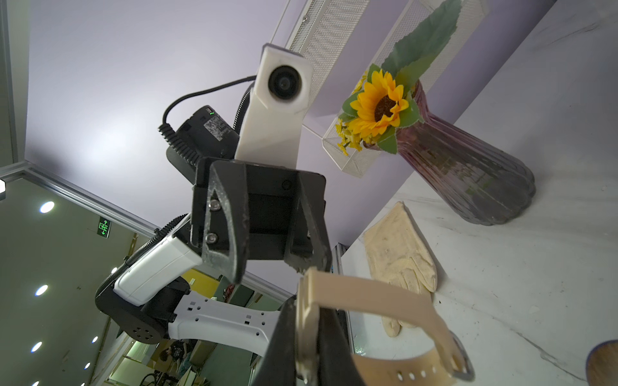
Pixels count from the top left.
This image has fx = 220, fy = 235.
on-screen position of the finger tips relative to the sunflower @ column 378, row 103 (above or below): Below
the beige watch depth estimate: 75 millimeters
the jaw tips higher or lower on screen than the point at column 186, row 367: Higher
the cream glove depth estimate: 422 millimeters
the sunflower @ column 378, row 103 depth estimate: 262 millimeters
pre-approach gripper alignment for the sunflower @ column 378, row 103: Right: 87 millimeters / up: 56 millimeters
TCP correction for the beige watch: Right: 6 millimeters / up: 25 millimeters
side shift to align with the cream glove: Right: 183 millimeters
